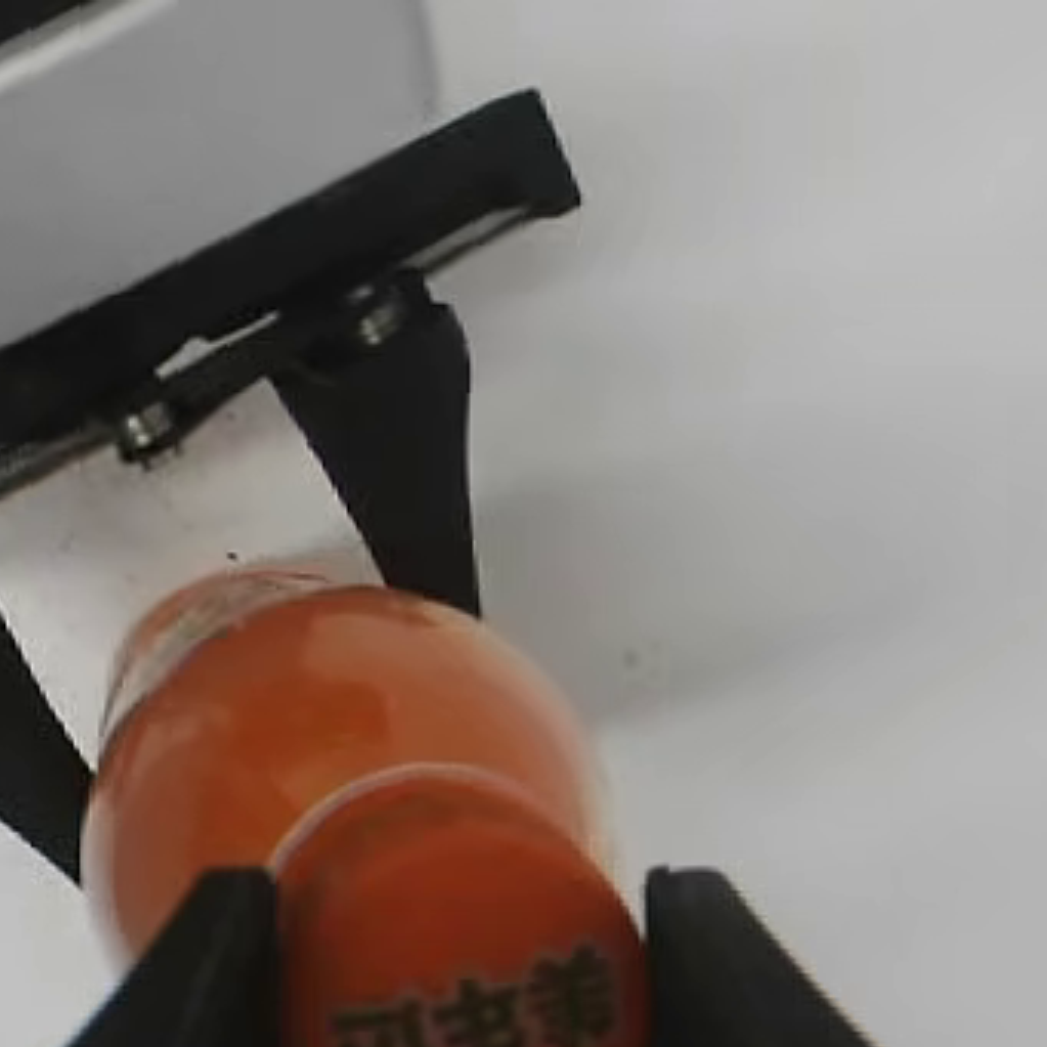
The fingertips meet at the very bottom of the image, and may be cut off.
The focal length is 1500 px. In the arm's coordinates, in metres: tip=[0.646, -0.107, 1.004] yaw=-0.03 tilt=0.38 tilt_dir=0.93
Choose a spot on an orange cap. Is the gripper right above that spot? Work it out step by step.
Orange cap: pixel (459, 1027)
Where the gripper would land: (465, 995)
Gap right in the picture ≈ -0.002 m
Gap up in the picture ≈ 0.000 m
Picture right, in the arm's axes = (cos(yaw), sin(yaw)) = (cos(-0.03), sin(-0.03)) = (1.000, -0.030)
Picture up, in the arm's axes = (-sin(yaw), cos(yaw)) = (0.030, 1.000)
Move = gap right × picture right + gap up × picture up = -0.002 × (1.000, -0.030) + 0.000 × (0.030, 1.000) = (-0.002, 0.000) m
New position = tip + move = (0.646, -0.107) + (-0.002, 0.000) = (0.644, -0.107) m
Distance to move = √((-0.002)² + 0.000²) = 0.002 m
Lined up (within 0.02 m)? 0.002 < 0.02, so yes
